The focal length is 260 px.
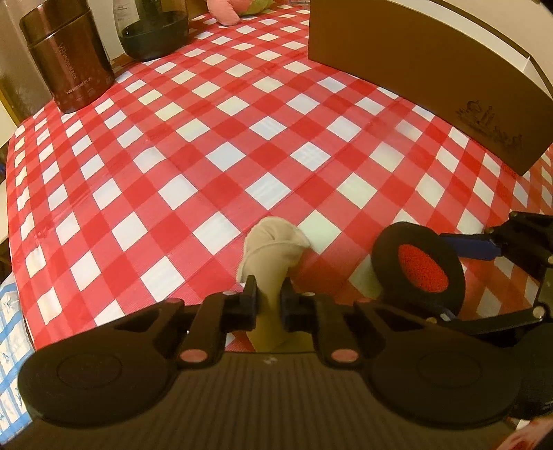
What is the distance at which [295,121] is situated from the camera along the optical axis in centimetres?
24.7

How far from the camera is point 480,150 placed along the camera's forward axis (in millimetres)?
229

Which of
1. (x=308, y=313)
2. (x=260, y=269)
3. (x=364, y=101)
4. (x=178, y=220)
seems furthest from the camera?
(x=364, y=101)

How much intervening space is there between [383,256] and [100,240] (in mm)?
227

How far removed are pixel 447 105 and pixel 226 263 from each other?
0.297 m

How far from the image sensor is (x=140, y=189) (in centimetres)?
21.3

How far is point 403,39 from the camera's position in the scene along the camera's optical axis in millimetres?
203

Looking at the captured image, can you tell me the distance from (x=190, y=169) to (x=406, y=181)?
0.196 meters

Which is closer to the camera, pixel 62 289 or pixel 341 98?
pixel 62 289

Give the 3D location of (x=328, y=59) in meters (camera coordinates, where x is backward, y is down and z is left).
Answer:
(-0.287, -0.211, -0.077)

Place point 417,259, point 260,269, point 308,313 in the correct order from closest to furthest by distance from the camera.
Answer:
point 308,313, point 260,269, point 417,259

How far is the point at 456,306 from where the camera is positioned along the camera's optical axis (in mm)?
142

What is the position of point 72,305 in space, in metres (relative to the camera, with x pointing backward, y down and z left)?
(-0.160, 0.071, 0.165)

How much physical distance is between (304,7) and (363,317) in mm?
613

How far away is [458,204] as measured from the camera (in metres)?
0.197

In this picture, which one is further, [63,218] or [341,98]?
[341,98]

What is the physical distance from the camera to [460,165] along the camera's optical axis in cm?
21.8

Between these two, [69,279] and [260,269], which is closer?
[260,269]

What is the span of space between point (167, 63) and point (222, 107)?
168mm

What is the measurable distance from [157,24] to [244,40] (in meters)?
0.147

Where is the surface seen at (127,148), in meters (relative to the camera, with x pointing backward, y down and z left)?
(-0.239, -0.076, 0.153)

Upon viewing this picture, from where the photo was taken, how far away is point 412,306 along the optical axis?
0.141 metres

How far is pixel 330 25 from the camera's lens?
0.795 ft
